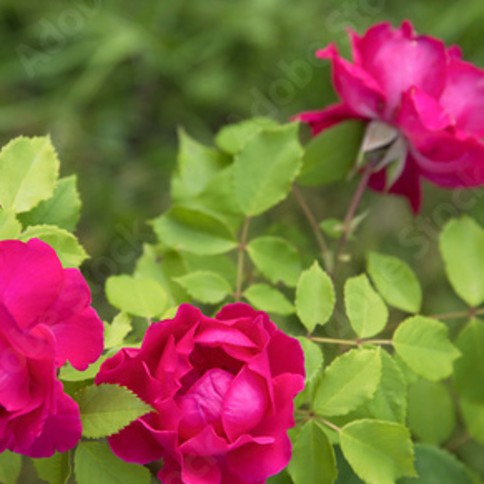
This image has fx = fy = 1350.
I'm about to grab the small green leaflet at pixel x=266, y=168. How wide is it? Write numbers in words. Twenty-three millimetres
Along its longest axis, how long is the small green leaflet at pixel x=266, y=168? Write numbers in words. Thirty-eight millimetres
distance camera the small green leaflet at pixel x=266, y=168
Write numbers in words. Five hundred fifteen millimetres
